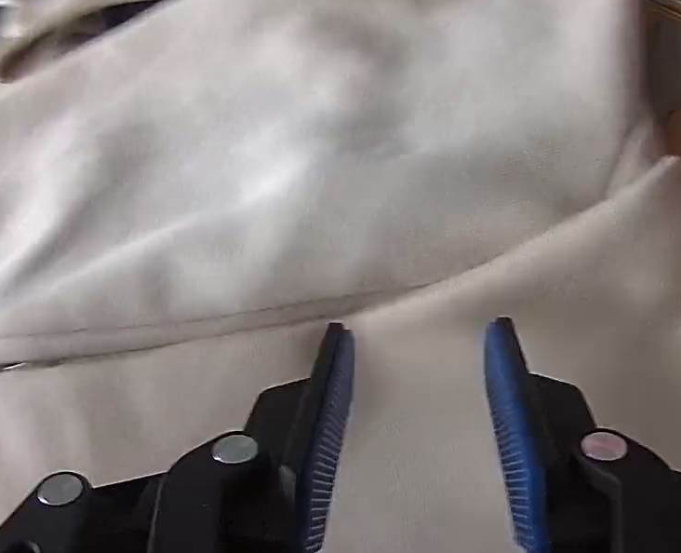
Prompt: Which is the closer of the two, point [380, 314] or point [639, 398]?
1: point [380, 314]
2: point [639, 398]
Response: 2

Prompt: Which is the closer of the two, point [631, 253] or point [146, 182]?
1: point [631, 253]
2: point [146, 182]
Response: 1

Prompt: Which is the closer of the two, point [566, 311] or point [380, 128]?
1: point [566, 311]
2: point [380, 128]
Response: 1

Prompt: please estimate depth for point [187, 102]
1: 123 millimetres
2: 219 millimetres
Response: 2

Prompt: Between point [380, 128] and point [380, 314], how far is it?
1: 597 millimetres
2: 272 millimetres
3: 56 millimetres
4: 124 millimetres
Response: 3

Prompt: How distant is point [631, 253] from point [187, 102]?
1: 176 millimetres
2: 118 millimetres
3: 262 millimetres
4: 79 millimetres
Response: 1

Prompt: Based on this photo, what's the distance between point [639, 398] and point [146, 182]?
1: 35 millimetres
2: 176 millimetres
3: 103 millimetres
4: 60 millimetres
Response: 2

